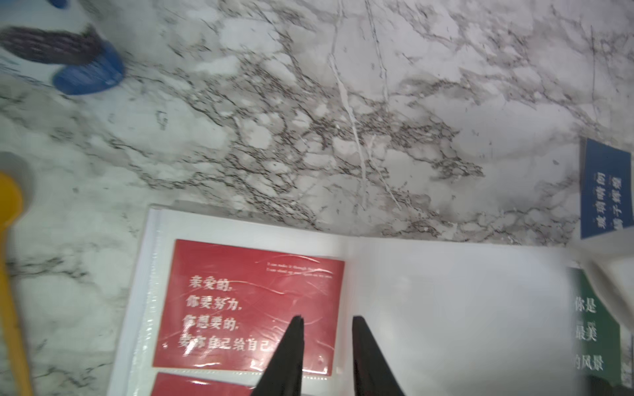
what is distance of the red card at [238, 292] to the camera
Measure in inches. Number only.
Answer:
7.2
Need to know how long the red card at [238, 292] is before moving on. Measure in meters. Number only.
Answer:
0.139
